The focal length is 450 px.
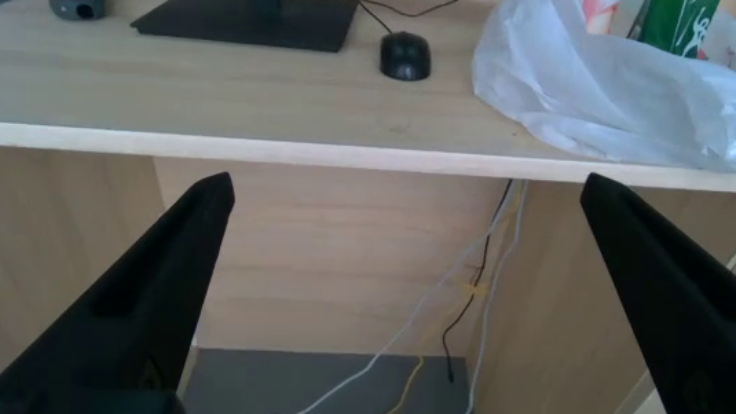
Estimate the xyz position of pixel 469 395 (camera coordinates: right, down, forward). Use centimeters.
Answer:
(26.5, 48.8, 115.2)

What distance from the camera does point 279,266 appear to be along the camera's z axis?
1.06 metres

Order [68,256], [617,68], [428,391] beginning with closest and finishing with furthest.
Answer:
[617,68], [68,256], [428,391]

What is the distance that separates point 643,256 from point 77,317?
0.377 ft

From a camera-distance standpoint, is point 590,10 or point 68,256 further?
point 68,256

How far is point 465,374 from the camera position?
118.6 centimetres

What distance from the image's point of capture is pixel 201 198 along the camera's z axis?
0.373 feet

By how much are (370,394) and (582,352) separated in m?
0.65

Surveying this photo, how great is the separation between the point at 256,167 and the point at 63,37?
0.45 metres

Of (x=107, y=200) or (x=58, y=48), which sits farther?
(x=107, y=200)

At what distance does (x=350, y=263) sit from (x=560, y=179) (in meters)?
0.75

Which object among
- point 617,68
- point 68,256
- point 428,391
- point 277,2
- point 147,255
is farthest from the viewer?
point 428,391

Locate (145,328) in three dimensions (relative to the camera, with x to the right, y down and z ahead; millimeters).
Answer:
(-39, 21, 79)

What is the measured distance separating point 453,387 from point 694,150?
1022 mm

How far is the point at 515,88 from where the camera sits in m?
0.37

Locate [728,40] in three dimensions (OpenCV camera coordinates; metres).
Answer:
(0.347, -0.160, 0.418)

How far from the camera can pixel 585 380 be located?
0.65 metres

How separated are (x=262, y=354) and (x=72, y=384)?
1.25 meters

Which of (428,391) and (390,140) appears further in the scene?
(428,391)

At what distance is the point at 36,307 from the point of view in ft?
2.07

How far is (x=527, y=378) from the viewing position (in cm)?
83.4

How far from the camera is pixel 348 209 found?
95.1cm

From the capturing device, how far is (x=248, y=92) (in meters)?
0.38
